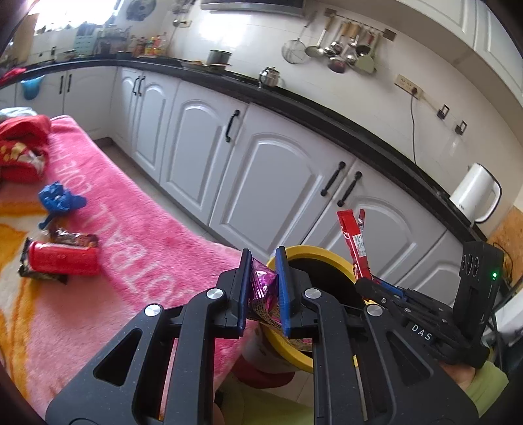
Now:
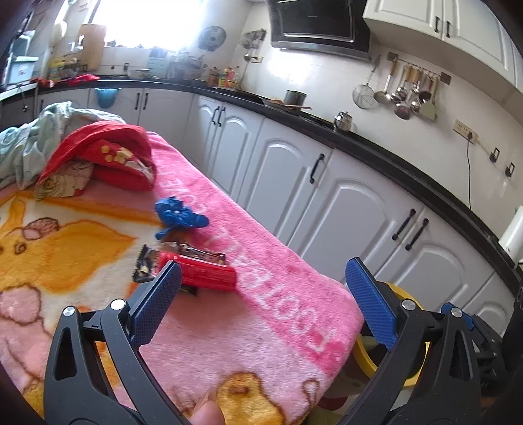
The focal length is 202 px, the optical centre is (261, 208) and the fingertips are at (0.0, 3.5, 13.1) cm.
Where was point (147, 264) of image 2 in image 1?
[27, 257]
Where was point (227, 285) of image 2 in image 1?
[88, 269]
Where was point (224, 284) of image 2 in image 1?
[86, 269]
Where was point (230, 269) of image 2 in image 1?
[93, 251]
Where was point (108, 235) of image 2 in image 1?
[9, 234]
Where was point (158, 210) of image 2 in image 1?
[41, 199]
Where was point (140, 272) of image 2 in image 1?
[24, 266]
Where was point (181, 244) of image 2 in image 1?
[56, 230]
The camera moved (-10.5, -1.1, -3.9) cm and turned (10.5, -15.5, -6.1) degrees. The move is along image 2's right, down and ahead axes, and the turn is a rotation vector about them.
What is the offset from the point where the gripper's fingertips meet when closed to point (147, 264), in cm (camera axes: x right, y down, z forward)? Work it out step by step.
Same point in image 1: (27, 257)
Lens distortion: too large to triangulate
Depth: about 19.5 cm
Right of the camera: about -12.9 cm
Down from the camera: about 6.4 cm
Offset = (right, down, depth) - fingertips = (-12.9, 6.4, 19.5) - (0.0, 3.5, 13.1) = (-12.9, 2.9, 6.4) cm
Would the fingertips close on that exact spot? no
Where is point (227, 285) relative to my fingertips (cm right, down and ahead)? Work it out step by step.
Same point in image 1: (88, 269)
Lens distortion: too large to triangulate
Depth: about 21.4 cm
Right of the camera: about -3.9 cm
Down from the camera: about 8.8 cm
Offset = (right, down, depth) - fingertips = (-3.9, 8.8, 21.4) - (0.0, 3.5, 13.1) = (-3.9, 5.3, 8.3) cm
Would the fingertips close on that exact spot? no
